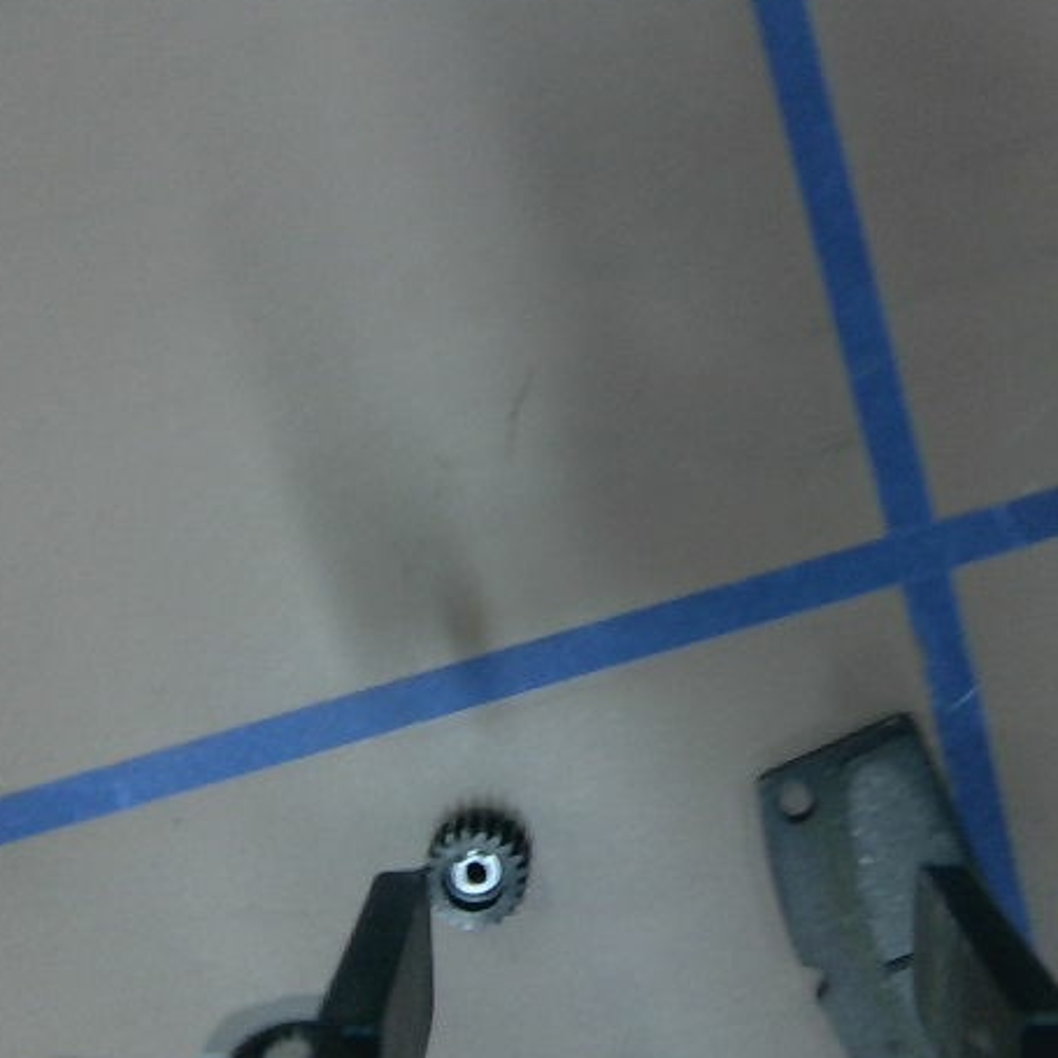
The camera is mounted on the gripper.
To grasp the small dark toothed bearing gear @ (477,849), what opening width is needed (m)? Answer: approximately 0.02 meters
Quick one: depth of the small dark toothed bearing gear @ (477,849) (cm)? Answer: approximately 22 centimeters
